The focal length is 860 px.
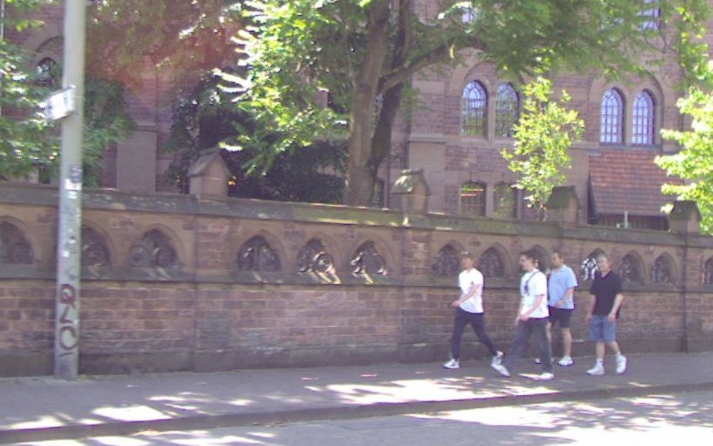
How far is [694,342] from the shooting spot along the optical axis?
1761 centimetres

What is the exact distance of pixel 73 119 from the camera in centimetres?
999

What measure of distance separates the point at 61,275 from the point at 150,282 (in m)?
1.30

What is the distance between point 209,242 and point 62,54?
9.72 feet

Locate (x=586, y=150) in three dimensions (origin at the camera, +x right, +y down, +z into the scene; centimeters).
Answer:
(822, -248, 3255)

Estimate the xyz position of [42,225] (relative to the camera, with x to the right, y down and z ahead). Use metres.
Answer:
(-3.82, 0.02, 10.07)

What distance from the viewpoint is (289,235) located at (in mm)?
12240

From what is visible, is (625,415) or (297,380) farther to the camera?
(297,380)

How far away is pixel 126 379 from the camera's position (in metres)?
9.75

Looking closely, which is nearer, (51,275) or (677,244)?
(51,275)

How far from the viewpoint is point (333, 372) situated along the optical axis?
11484 millimetres

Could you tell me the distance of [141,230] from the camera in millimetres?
10988

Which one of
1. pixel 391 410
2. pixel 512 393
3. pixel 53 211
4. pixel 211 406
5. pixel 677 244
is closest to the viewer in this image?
pixel 211 406

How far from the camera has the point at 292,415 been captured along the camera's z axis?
29.8 ft

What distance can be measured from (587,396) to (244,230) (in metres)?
4.99

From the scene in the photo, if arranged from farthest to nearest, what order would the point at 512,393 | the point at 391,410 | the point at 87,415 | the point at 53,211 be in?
the point at 512,393
the point at 53,211
the point at 391,410
the point at 87,415

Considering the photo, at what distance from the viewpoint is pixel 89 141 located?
464 inches

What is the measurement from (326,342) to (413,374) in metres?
1.49

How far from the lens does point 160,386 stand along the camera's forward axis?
9635 millimetres

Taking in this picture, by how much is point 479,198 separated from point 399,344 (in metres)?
19.3

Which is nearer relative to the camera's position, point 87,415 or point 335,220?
point 87,415

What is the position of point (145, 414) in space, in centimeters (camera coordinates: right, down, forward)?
(-204, 177, 807)

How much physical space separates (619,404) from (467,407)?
2.05 meters
